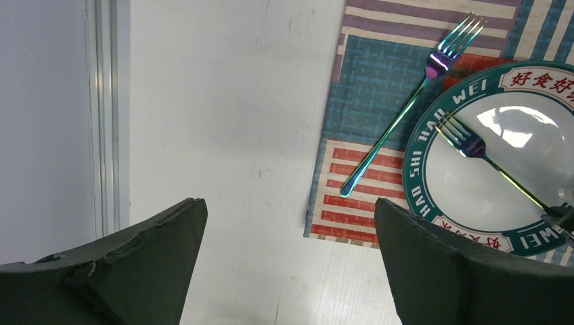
Operator: So how far away from us is the point at (272, 272) in this picture?
(A) 8 in
(B) 15 in
Robot: B
Operator: The point at (468, 193) and the point at (135, 289): which is further from the camera?
(A) the point at (135, 289)
(B) the point at (468, 193)
Robot: B
Operator: What's the depth to the point at (193, 83)?
(A) 3 in
(B) 24 in
(C) 6 in
(D) 13 in
Robot: D
Operator: For this image, is the camera closer to the point at (191, 229) or not, when compared with the point at (486, 309)?
(A) Yes
(B) No
Robot: B
Operator: What distance is the point at (461, 48) from the camera at?
(A) 11 in
(B) 23 in
Robot: A
Operator: Roughly how far is the point at (272, 272) from the point at (461, 48) in the actual scene?
(A) 27 in
(B) 13 in
Robot: B
Operator: Using depth, how far is the point at (468, 193) from the point at (486, 309)?
(A) 5 in
(B) 11 in
Robot: B
